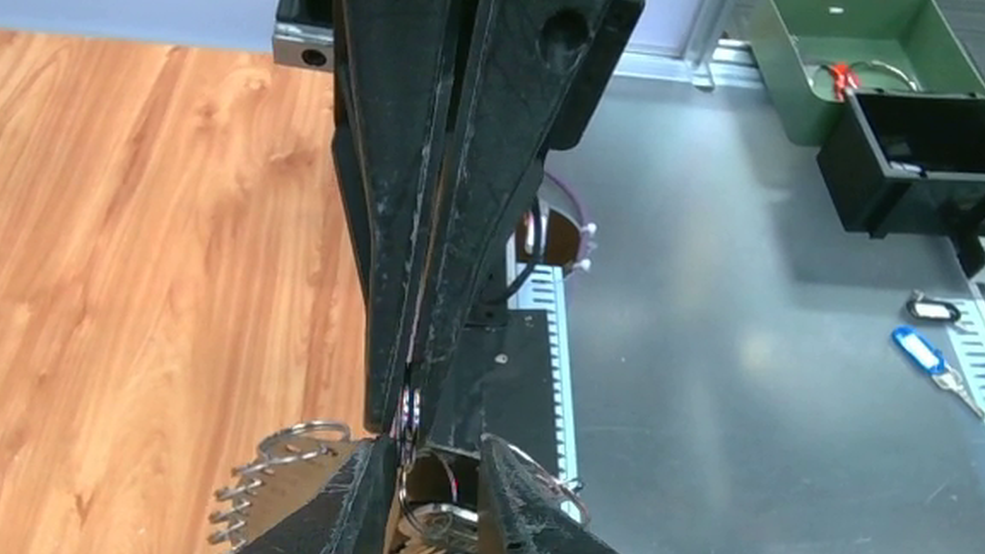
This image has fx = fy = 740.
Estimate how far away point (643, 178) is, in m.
0.706
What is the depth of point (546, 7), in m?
0.117
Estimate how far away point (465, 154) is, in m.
0.128
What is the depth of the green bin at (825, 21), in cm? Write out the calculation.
Real size ≈ 21.1 cm
Opposite edges: (759, 70), (944, 20)
Size in the image = √((944 - 759)² + (70 - 20)²) = 192 px
Distance from the camera = focal length × real size / size in the image = 740 × 21.1 / 192 = 81.3 cm
